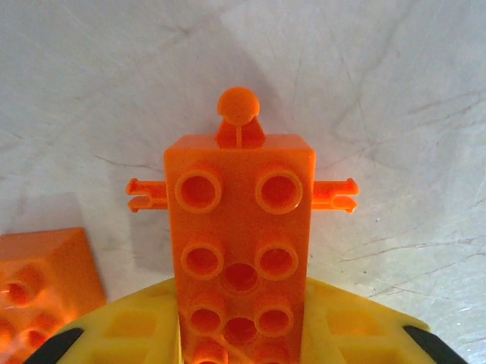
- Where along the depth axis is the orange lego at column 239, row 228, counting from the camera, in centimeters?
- 6.7 cm
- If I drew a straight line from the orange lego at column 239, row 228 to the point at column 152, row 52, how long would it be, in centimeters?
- 5.3 cm
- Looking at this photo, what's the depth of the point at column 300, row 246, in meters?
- 0.068 m
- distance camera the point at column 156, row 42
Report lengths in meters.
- 0.080 m
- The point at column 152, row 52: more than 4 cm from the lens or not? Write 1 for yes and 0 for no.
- 1
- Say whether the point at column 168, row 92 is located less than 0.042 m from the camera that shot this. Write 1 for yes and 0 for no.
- 0
